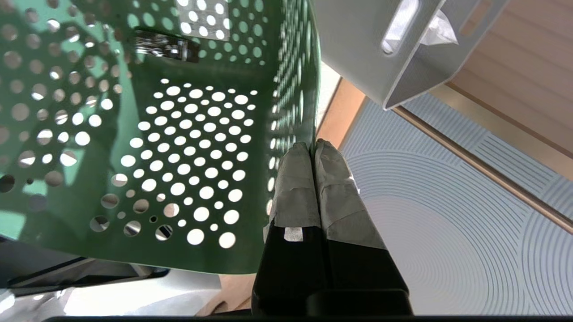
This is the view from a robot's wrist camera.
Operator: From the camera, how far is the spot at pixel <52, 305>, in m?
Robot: 0.341 metres
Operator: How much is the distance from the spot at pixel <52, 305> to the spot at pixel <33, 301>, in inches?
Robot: 1.0 inches
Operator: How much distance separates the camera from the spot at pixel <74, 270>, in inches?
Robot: 14.0 inches
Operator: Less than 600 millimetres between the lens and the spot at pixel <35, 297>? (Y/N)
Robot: Y
